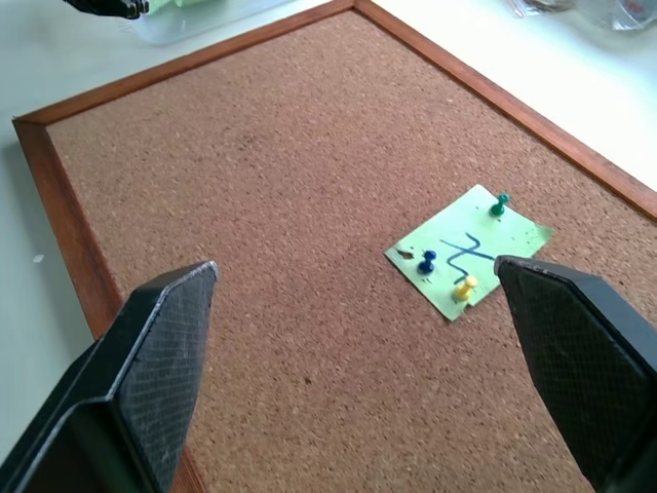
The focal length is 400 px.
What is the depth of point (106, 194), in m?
0.240
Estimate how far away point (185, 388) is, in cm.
8.0
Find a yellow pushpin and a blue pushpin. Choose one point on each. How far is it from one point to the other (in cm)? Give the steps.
Yellow pushpin: pixel (462, 293), depth ≈ 19.9 cm
Blue pushpin: pixel (425, 267), depth ≈ 20.6 cm
Difference across the image ≈ 2.1 cm
Depth difference = 20.6 - 19.9 = 0.7 cm
Distance = √(difference across the image² + depth difference²) = √(2.1² + 0.7²) = 2.2 cm
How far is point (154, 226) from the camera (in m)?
0.227
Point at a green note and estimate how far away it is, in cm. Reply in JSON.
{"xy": [466, 236], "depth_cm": 21.8}
